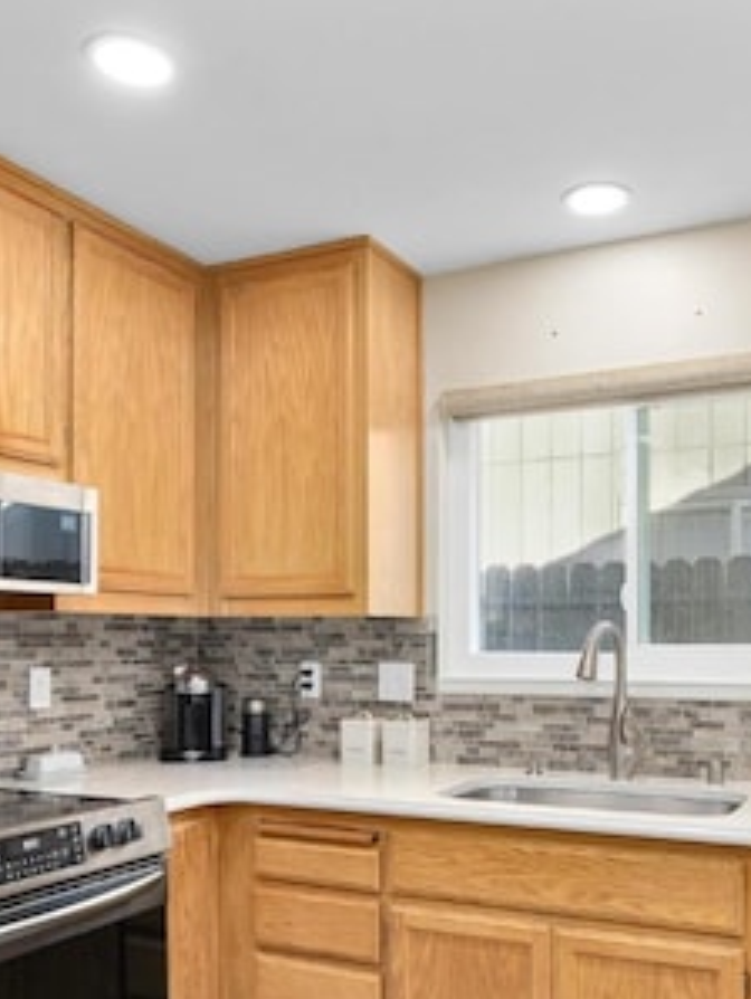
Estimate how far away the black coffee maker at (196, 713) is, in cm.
324.0
